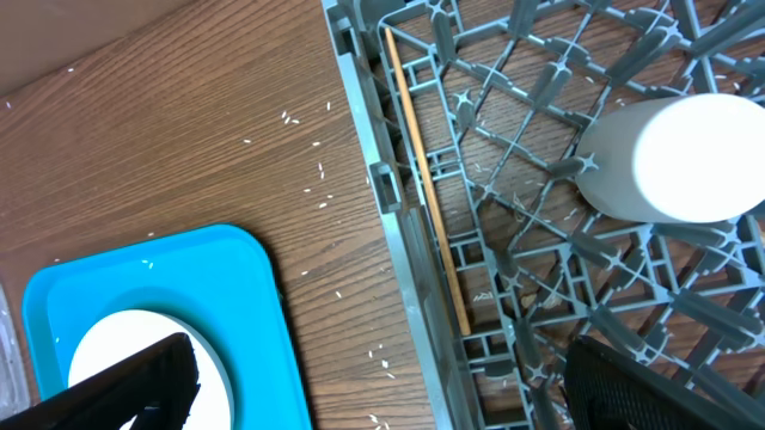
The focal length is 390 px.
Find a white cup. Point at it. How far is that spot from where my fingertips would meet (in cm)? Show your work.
Where the fingertips would meet: pixel (377, 355), depth ≈ 9.5 cm
White cup: pixel (681, 155), depth ≈ 16.9 cm
Forward = object depth − fingertip depth = 16.9 − 9.5 = 7.4 cm
Right of the fingertips ≈ 13.4 cm
Down from the fingertips ≈ -6.0 cm
Total distance = √(forward² + right² + down²) = √(7.4² + 13.4² + (-6.0)²) = 16.4 cm
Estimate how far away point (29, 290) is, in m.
0.406
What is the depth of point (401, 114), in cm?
29.8
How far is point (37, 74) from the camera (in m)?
0.406
